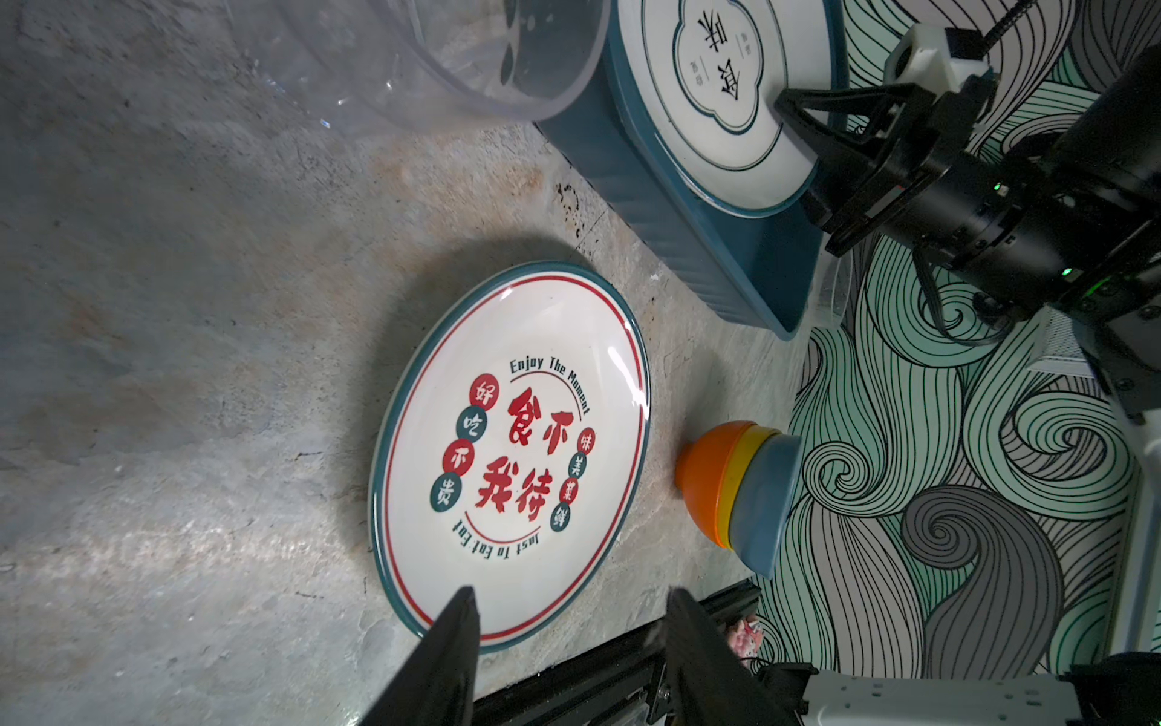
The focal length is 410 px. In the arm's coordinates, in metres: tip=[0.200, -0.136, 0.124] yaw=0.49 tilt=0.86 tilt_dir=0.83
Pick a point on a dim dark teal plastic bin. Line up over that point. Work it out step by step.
Dim dark teal plastic bin: pixel (638, 187)
Going straight down, the gripper lands at: (384, 478)
Gap right in the picture ≈ 0.127 m
Gap up in the picture ≈ 0.113 m
Picture right, in the arm's axes = (cos(yaw), sin(yaw)) = (cos(0.49), sin(0.49)) = (0.882, 0.471)
Picture up, in the arm's axes = (-sin(yaw), cos(yaw)) = (-0.471, 0.882)
Move = gap right * picture right + gap up * picture up = 0.127 * (0.882, 0.471) + 0.113 * (-0.471, 0.882) = (0.059, 0.159) m
New position = tip + move = (0.200, -0.136) + (0.059, 0.159) = (0.259, 0.023) m
Distance to move = sqrt(0.059^2 + 0.159^2) = 0.170 m
Lined up before moving (within 0.02 m)? 0.170 >= 0.02, so no
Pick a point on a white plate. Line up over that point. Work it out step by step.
White plate: pixel (510, 455)
Going straight down, the gripper lands at: (384, 478)
Gap right in the picture ≈ 0.078 m
Gap up in the picture ≈ -0.021 m (measured parallel to the ground, though from here the point appears above the landing spot)
Picture right, in the arm's axes = (cos(yaw), sin(yaw)) = (cos(0.49), sin(0.49)) = (0.882, 0.471)
Picture up, in the arm's axes = (-sin(yaw), cos(yaw)) = (-0.471, 0.882)
Move = gap right * picture right + gap up * picture up = 0.078 * (0.882, 0.471) + (-0.021) * (-0.471, 0.882) = (0.079, 0.018) m
New position = tip + move = (0.200, -0.136) + (0.079, 0.018) = (0.279, -0.118) m
Distance to move = sqrt(0.079^2 + 0.018^2) = 0.081 m
Lined up before moving (within 0.02 m)? 0.081 >= 0.02, so no
